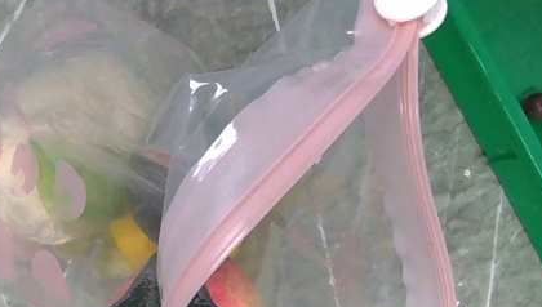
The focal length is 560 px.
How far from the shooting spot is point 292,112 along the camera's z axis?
4.98 inches

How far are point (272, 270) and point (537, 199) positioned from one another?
0.179 meters

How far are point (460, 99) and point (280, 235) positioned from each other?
0.162 meters

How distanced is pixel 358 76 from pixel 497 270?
34.1 cm

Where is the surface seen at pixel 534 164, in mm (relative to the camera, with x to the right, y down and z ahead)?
(161, 8, 366)

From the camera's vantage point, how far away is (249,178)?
0.117 meters

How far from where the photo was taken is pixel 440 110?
0.424m

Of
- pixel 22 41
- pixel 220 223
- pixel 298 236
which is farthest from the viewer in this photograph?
pixel 298 236

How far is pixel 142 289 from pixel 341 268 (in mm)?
296

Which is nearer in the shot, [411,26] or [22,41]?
[411,26]

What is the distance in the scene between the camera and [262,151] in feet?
0.398

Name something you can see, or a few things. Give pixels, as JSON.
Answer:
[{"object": "bag", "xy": [66, 176]}]

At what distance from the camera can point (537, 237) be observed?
0.417 meters

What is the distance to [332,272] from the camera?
390 mm

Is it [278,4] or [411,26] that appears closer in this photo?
[411,26]

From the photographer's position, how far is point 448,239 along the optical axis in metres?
0.414

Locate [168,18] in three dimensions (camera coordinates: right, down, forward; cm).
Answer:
(-7.1, -9.2, 38.2)

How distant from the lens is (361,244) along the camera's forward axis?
1.302ft
